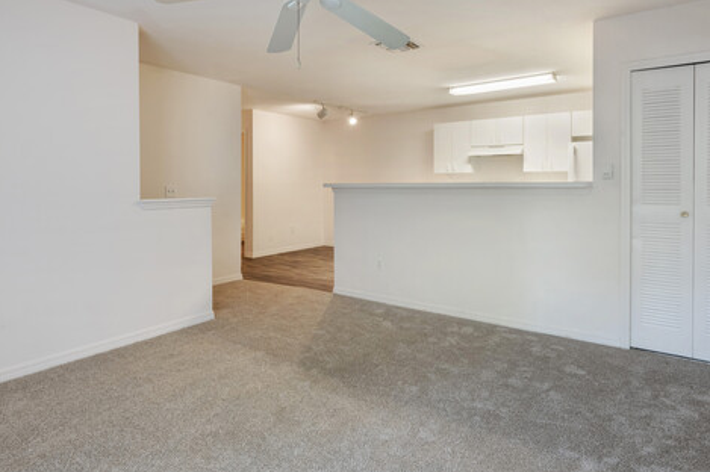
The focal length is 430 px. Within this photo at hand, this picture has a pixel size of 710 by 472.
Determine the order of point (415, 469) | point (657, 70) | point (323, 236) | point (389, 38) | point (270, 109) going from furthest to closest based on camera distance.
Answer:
point (323, 236), point (270, 109), point (657, 70), point (389, 38), point (415, 469)

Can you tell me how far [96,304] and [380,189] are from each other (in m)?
2.54

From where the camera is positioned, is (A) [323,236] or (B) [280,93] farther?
(A) [323,236]

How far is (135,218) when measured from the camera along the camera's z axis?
335 cm

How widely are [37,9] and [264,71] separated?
6.76ft

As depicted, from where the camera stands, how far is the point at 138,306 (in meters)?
3.42

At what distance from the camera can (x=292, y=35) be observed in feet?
7.56

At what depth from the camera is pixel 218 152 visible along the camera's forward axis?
515 centimetres

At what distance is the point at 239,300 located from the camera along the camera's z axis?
450 cm

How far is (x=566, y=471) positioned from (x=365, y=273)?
2889 mm

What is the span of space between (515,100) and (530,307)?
138 inches

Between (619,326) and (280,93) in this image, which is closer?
(619,326)

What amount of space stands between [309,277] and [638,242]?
11.9 feet

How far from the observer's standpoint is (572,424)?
210cm

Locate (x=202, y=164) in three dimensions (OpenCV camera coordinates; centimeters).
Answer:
(-173, -84, 500)

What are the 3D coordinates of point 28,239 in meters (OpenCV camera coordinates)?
(-2.03, 0.01, 2.84)

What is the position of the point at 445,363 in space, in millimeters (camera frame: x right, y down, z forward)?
(603, 824, 2847)

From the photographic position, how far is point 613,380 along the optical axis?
8.33 ft

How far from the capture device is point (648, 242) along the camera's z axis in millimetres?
2898

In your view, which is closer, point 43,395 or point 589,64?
point 43,395

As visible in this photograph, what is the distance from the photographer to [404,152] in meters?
6.96

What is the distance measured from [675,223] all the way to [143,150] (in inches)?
186

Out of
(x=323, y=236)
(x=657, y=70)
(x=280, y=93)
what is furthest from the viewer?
(x=323, y=236)
